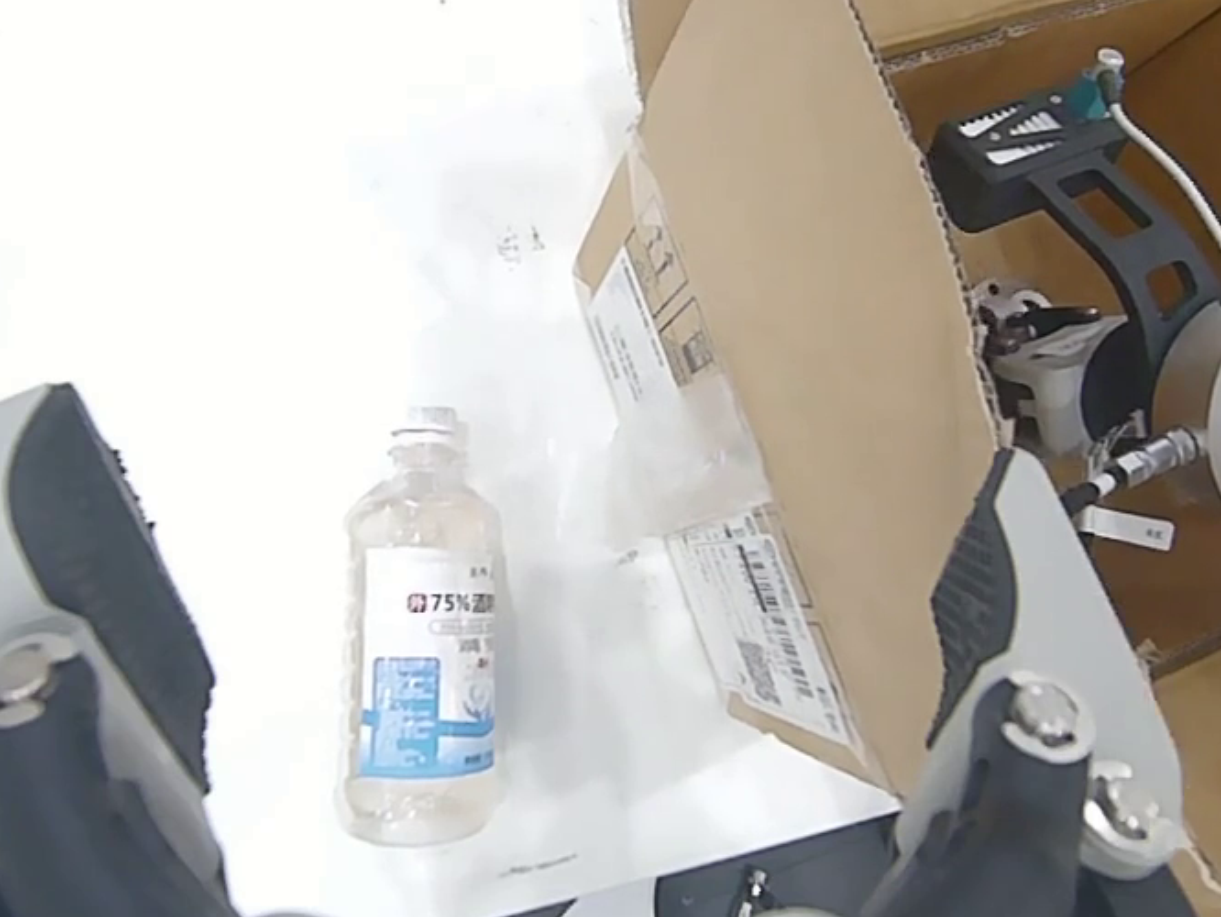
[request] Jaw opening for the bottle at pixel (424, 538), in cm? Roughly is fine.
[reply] 6cm
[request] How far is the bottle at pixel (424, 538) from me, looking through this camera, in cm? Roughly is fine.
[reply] 37cm
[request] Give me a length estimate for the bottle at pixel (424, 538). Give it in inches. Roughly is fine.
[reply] 7in
